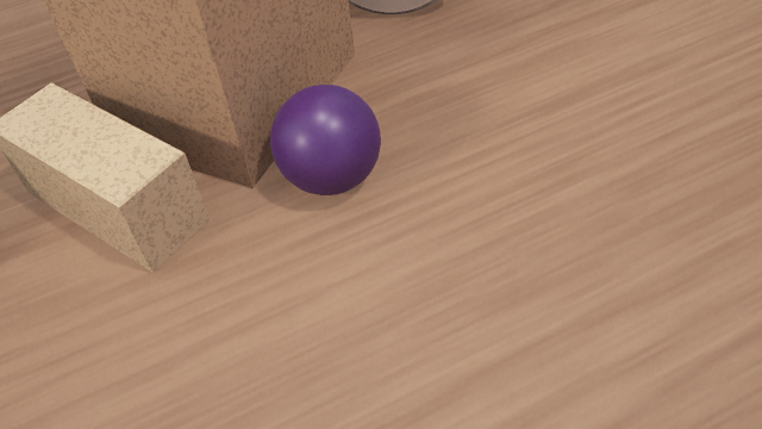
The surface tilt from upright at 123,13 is 0°.
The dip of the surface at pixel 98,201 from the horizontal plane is 89°.
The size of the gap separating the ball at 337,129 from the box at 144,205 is 1.2 inches.
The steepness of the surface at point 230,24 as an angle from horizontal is 90°.
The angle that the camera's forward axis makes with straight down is 41°.
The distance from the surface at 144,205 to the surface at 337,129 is 2.9 inches.
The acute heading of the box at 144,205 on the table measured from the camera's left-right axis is 36°.
